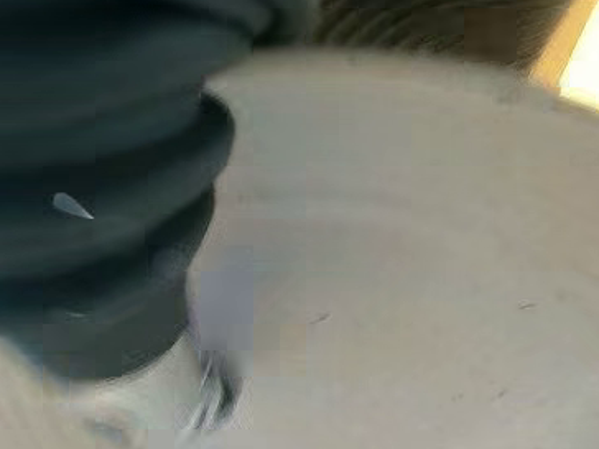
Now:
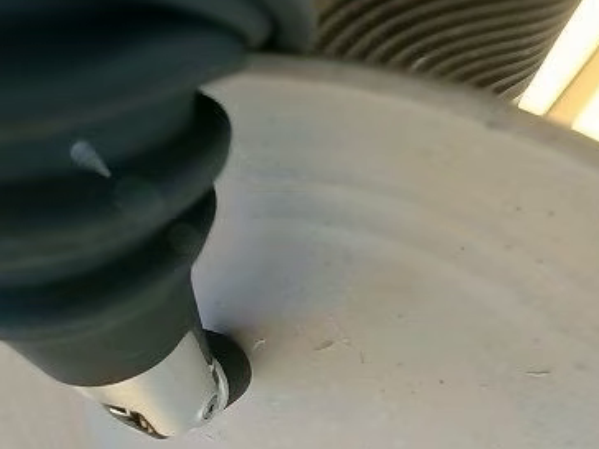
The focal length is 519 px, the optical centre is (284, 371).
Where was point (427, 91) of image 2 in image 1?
moved
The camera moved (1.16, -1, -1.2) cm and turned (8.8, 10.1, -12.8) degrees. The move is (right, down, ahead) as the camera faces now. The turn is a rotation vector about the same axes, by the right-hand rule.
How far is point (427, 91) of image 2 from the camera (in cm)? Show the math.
In image 1: it moved, so can't triangulate
Depth ≈ 6.1 cm
